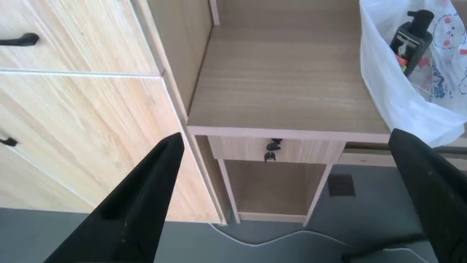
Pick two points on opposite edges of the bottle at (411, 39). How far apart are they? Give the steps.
Actual size ≈ 6.2 cm
Edges: (397, 31), (426, 48)
Size in pixels = √((426 - 397)² + (48 - 31)²) = 34 px
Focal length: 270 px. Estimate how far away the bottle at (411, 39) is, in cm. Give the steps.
Depth = focal length · actual size / size in pixels = 270 · 6.2 / 34 = 49.2 cm
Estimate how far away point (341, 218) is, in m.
1.135
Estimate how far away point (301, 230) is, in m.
1.110
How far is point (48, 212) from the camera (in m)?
1.208
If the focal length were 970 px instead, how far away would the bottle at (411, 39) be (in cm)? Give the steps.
Depth = focal length · actual size / size in pixels = 970 · 6.2 / 34 = 176.9 cm
